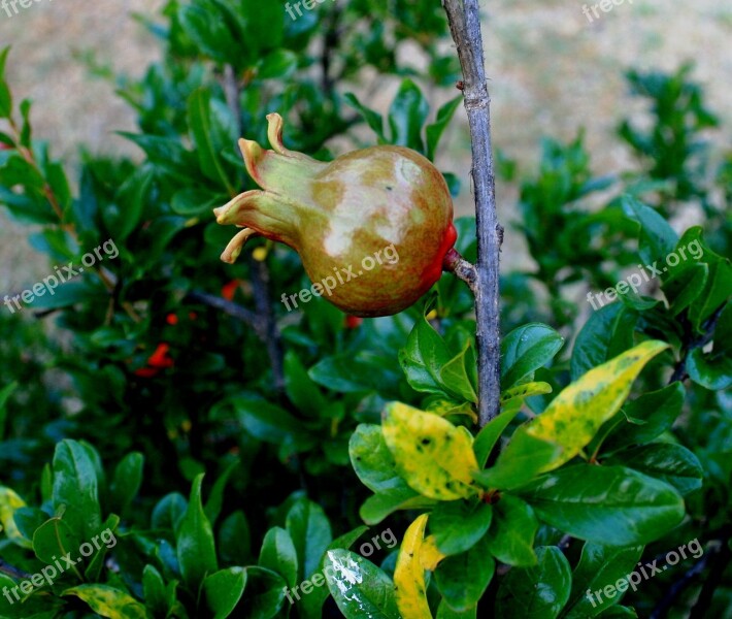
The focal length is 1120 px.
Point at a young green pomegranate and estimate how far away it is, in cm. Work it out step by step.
Location: (347, 221)
Endpoints: (240, 194), (444, 254)
Span in pixels = √((444 − 240)² + (254 − 194)²) = 213 px
Physical span ≈ 5.5 cm
Distance = focal length × physical span / span in pixels = 1120 × 5.5 / 213 = 28.9 cm
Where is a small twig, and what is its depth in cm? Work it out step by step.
Location: (228, 308)
Endpoints: (191, 291), (263, 329)
Span in pixels = √((263 − 191)² + (329 − 291)²) = 81 px
Physical span ≈ 3.5 cm
Distance = focal length × physical span / span in pixels = 1120 × 3.5 / 81 = 48.4 cm
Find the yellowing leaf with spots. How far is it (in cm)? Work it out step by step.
Location: (590, 402)
Endpoints: (541, 469), (658, 340)
Span in pixels = √((658 − 541)² + (469 − 340)²) = 174 px
Physical span ≈ 4.1 cm
Distance = focal length × physical span / span in pixels = 1120 × 4.1 / 174 = 26.4 cm
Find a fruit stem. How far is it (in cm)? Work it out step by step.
Location: (461, 269)
Endpoints: (446, 253), (476, 295)
Span in pixels = √((476 − 446)² + (295 − 253)²) = 52 px
Physical span ≈ 1.4 cm
Distance = focal length × physical span / span in pixels = 1120 × 1.4 / 52 = 30.2 cm
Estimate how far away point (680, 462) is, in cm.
31.3
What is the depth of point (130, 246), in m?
0.46
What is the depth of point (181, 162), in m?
0.45
